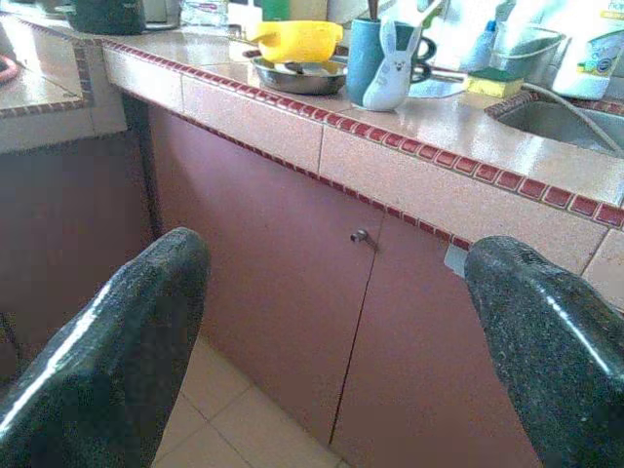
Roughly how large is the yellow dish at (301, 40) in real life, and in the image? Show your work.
Real span ~ 11.1 cm
Opposite edges: (258, 42), (339, 40)
Span in the image = sqrt((339 - 258)**2 + (42 - 40)**2) = 81 px
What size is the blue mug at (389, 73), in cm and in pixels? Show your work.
Real span ~ 9.5 cm
Opposite edges: (386, 110), (395, 21)
Span in the image = sqrt((395 - 386)**2 + (110 - 21)**2) = 89 px
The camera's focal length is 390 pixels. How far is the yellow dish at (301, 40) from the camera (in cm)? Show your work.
Depth = focal length * real span / span in the image = 390 * 11.1 / 81 = 53.4 cm
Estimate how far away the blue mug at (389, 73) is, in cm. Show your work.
Depth = focal length * real span / span in the image = 390 * 9.5 / 89 = 41.6 cm
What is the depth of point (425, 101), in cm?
54.1
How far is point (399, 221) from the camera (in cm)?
49.2
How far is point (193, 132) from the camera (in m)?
0.736
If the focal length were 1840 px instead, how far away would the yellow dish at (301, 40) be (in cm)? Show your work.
Depth = focal length * real span / span in the image = 1840 * 11.1 / 81 = 252.1 cm
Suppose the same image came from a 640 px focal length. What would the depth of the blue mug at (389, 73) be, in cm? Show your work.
Depth = focal length * real span / span in the image = 640 * 9.5 / 89 = 68.3 cm
